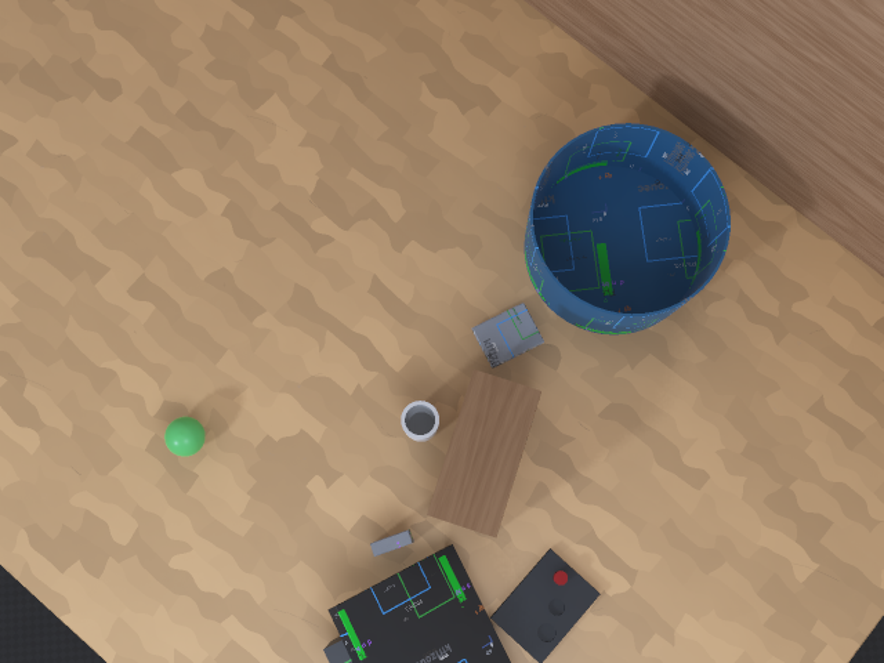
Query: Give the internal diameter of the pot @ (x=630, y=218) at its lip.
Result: 18.4 centimetres
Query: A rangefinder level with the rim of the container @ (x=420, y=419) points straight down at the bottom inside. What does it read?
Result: 5.5 centimetres
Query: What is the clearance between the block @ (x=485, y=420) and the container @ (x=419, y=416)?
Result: 1.6 centimetres
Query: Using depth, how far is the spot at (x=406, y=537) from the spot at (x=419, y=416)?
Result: 12.8 centimetres
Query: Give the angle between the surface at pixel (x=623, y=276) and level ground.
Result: 0°
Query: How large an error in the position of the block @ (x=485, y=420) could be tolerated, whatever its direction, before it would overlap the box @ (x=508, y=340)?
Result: 2.1 centimetres
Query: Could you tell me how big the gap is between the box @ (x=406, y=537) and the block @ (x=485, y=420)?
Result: 2.3 centimetres
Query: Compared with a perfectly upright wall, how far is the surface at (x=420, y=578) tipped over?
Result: 56°
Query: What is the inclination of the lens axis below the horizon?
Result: 80°
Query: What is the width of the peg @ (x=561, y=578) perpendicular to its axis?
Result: 1.4 centimetres
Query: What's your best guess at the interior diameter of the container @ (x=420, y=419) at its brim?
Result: 2.9 centimetres
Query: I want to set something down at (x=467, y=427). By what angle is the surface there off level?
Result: 0°
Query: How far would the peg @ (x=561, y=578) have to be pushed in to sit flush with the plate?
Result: 0.9 centimetres
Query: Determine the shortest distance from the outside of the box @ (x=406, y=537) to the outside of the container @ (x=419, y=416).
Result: 8.6 centimetres
